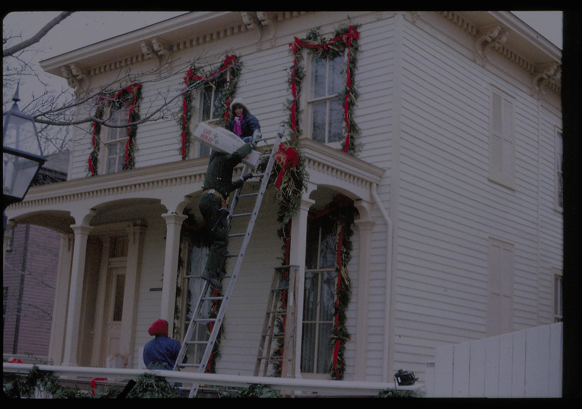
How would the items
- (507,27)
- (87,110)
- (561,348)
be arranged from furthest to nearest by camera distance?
1. (87,110)
2. (507,27)
3. (561,348)

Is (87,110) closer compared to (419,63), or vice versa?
(419,63)

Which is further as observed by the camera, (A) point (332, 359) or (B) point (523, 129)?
(B) point (523, 129)

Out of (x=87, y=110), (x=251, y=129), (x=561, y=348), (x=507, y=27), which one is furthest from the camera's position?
(x=87, y=110)

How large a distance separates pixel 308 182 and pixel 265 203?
241cm

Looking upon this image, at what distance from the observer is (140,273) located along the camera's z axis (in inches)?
544

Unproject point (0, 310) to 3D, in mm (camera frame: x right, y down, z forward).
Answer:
(-2038, 744, 5023)

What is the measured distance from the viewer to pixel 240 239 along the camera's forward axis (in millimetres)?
12492

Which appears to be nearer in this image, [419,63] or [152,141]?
[419,63]

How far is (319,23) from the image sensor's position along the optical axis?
1225 cm

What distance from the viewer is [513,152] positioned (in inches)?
531

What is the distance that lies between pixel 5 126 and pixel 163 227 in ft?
27.4

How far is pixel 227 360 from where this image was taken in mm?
12000

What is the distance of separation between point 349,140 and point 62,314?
6.63 meters

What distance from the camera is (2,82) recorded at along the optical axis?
5.91 m

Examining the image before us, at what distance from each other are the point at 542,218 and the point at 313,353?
583 centimetres

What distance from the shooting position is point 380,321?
34.0 ft

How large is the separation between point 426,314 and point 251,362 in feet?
9.64

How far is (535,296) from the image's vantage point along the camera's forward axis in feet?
44.2

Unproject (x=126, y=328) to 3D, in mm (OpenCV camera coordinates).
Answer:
(-3118, 2364, 13609)

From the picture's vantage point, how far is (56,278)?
20.4 m

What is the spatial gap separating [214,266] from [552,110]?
9590 millimetres

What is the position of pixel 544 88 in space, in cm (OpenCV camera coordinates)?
(516, -237, 1459)
